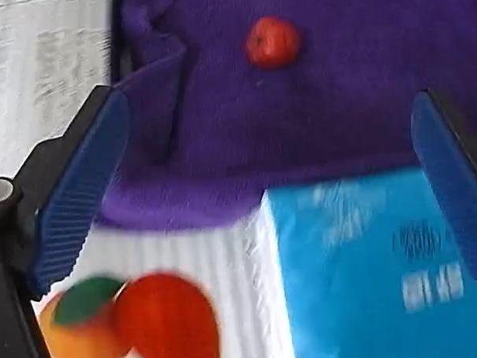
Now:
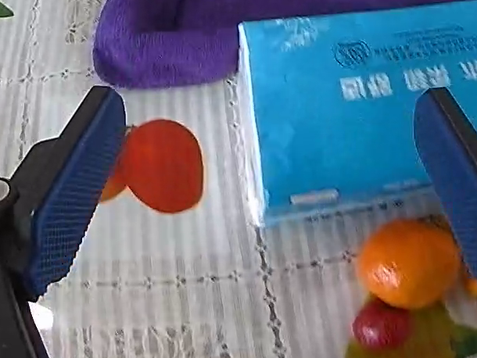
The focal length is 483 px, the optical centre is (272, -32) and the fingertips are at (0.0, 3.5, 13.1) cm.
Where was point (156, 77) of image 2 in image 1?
[154, 225]
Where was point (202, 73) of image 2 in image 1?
[212, 222]
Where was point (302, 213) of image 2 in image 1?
out of view
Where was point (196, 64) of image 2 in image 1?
[203, 215]
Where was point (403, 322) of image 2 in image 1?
out of view
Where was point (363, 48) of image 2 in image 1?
[430, 234]
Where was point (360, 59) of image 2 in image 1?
[426, 250]
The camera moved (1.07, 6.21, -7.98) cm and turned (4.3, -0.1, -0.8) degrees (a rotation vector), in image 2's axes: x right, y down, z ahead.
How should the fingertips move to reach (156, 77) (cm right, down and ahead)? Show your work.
In image 1: (154, 225)
Lens distortion: too large to triangulate
Depth by eye ≈ 25.0 cm
Right of the camera ≈ -6.3 cm
Down from the camera ≈ 5.9 cm
From the fingertips = (right, down, depth) − fingertips = (-6.3, 5.9, 25.0) − (0.0, 3.5, 13.1) = (-6.3, 2.4, 11.9) cm
Between the fingers? no
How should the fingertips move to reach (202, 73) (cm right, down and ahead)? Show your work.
In image 1: (212, 222)
Lens distortion: too large to triangulate
Depth by eye ≈ 25.0 cm
Right of the camera ≈ -3.7 cm
Down from the camera ≈ 5.6 cm
From the fingertips = (right, down, depth) − fingertips = (-3.7, 5.6, 25.0) − (0.0, 3.5, 13.1) = (-3.7, 2.1, 11.9) cm
Between the fingers? no
